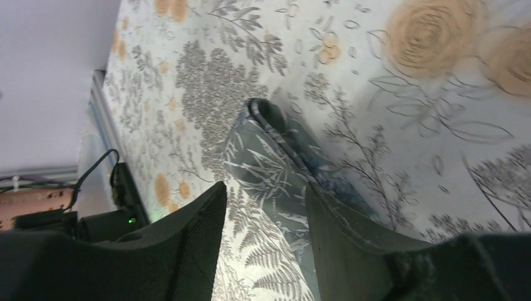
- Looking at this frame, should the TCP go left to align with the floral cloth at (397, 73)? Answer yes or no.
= no
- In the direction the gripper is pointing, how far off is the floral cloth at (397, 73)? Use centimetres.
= 3.3
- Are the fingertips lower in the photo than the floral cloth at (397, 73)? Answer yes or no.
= yes
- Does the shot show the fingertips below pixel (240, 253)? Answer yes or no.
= no
